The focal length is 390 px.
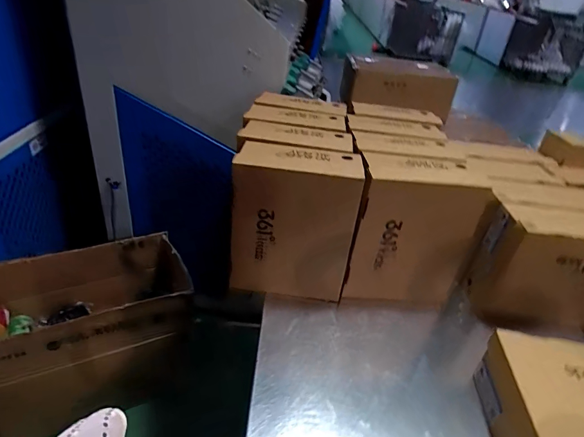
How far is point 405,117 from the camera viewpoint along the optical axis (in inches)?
42.65

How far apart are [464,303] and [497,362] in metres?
0.22

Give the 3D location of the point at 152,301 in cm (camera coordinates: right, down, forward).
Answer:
(-41.3, 24.7, 115.8)

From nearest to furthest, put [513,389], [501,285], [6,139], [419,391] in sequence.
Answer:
[513,389] < [419,391] < [501,285] < [6,139]

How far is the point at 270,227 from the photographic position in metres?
0.79

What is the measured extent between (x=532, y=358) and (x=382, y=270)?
0.31 meters

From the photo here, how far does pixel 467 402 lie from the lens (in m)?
0.74

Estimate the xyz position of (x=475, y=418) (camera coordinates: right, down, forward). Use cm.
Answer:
(33.5, 36.5, 71.2)

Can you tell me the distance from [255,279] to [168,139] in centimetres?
61.7

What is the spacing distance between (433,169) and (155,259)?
3.484ft

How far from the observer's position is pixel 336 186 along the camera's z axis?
73.3 centimetres

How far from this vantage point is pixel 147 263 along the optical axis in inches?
57.16

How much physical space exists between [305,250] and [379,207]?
177 millimetres

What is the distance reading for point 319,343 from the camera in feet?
2.56

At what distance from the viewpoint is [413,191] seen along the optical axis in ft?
2.47

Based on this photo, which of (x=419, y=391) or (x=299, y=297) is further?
(x=299, y=297)

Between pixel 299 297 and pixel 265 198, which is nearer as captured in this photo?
pixel 265 198

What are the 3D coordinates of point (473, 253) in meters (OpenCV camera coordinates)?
(0.430, 0.083, 0.929)

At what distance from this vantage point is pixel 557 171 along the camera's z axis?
1.07 meters

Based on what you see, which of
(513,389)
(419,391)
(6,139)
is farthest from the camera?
(6,139)

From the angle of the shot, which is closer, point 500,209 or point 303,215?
point 303,215

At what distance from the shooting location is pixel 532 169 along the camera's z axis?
3.498 ft

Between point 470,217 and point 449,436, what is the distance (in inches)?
15.81
